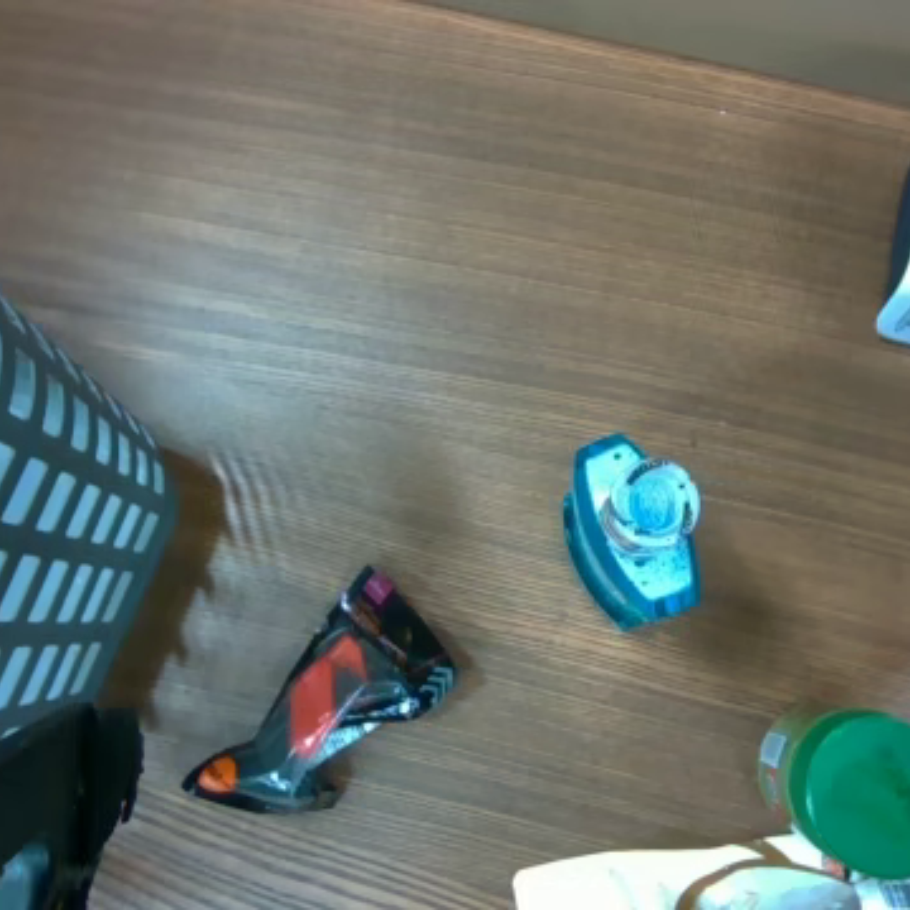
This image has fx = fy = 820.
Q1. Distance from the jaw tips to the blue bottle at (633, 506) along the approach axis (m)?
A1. It's 0.171 m.

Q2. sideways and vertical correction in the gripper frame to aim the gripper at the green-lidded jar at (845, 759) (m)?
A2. The gripper should go 0.134 m to the right and 0.194 m down.

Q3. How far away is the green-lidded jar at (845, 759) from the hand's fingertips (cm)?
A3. approx 29.8 cm

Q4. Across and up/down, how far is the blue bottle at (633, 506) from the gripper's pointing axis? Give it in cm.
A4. To center the blue bottle at (633, 506) on the tool axis, the gripper moves 3.5 cm to the right and 6.5 cm down.

